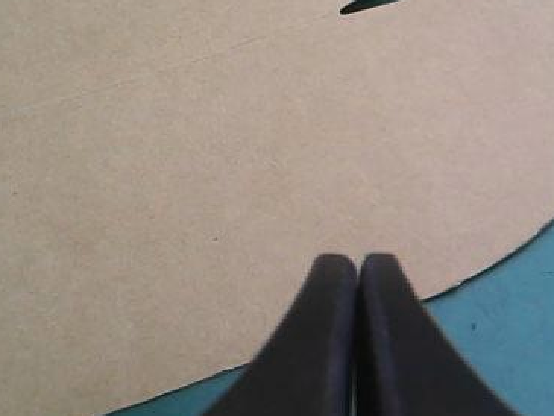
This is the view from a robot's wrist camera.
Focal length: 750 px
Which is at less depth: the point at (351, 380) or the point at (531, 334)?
point at (351, 380)
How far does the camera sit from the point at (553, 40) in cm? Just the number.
24.5
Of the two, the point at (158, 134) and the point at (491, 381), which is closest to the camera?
point at (491, 381)
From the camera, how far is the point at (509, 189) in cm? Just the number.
23.0
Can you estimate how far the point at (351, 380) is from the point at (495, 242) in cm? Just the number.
13.4
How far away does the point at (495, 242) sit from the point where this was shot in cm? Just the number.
22.5
